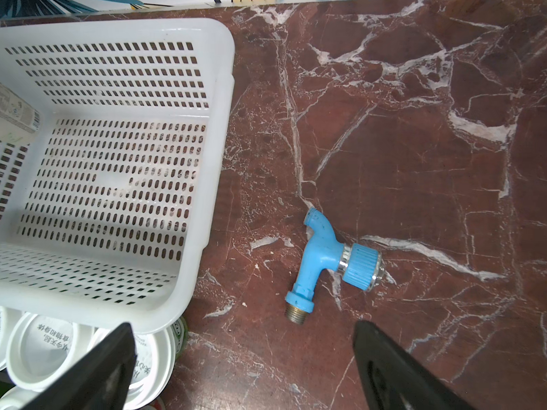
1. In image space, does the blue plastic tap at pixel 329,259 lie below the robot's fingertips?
No.
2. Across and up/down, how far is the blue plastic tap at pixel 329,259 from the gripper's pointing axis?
To center the blue plastic tap at pixel 329,259 on the tool axis, the gripper moves 8.4 centimetres to the right and 6.2 centimetres down.
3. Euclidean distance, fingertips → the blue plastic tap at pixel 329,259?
The fingertips are 15.7 centimetres from the blue plastic tap at pixel 329,259.
